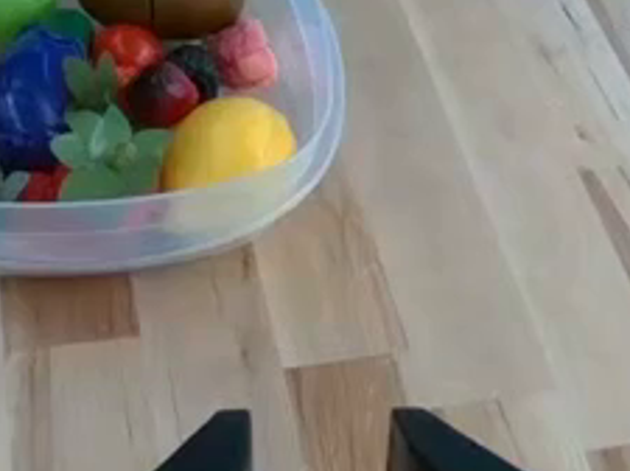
Measure longest side of the yellow lemon.
Approx. 1.6 inches.
camera to the yellow lemon distance pls
Approx. 11.3 inches.
